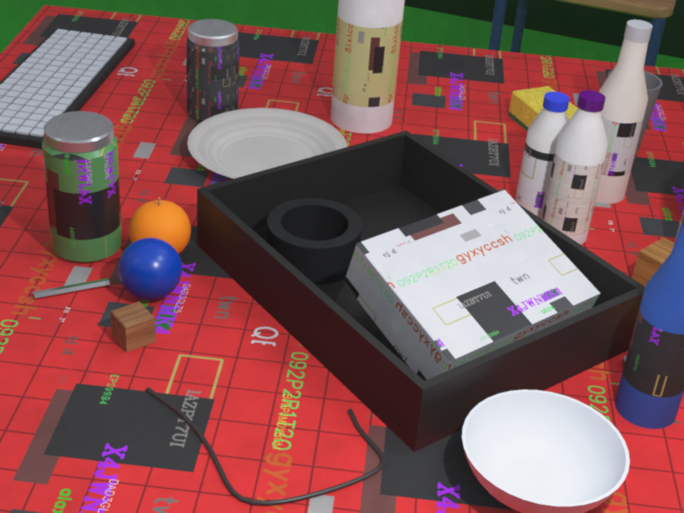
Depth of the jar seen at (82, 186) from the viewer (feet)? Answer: Seen from the camera, the jar seen at (82, 186) lies at a depth of 3.8 ft.
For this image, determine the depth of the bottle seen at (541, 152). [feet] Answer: The distance from the camera to the bottle seen at (541, 152) is 4.4 ft.
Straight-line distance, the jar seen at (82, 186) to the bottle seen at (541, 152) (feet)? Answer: The real-world distance between the jar seen at (82, 186) and the bottle seen at (541, 152) is approximately 1.8 ft.
